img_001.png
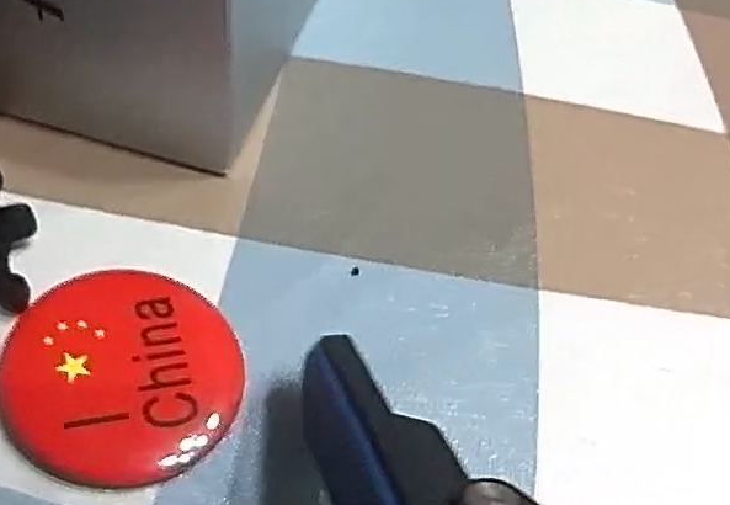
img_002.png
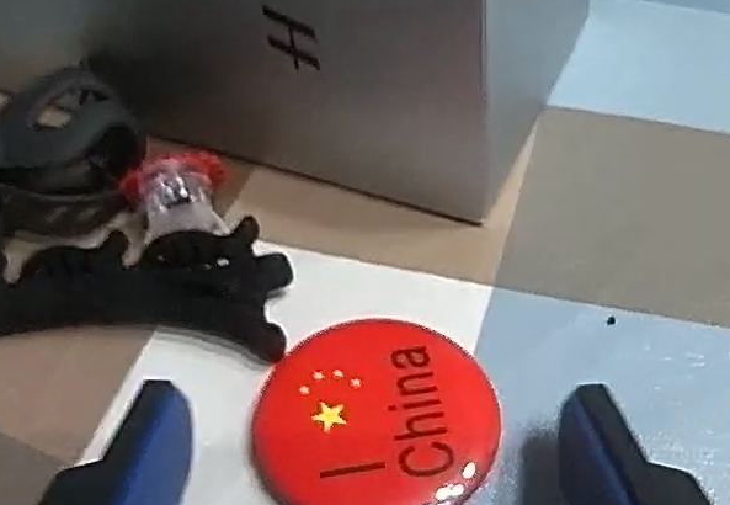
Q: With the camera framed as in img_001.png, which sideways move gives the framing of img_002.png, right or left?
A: left
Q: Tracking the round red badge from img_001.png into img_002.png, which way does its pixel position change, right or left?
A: right
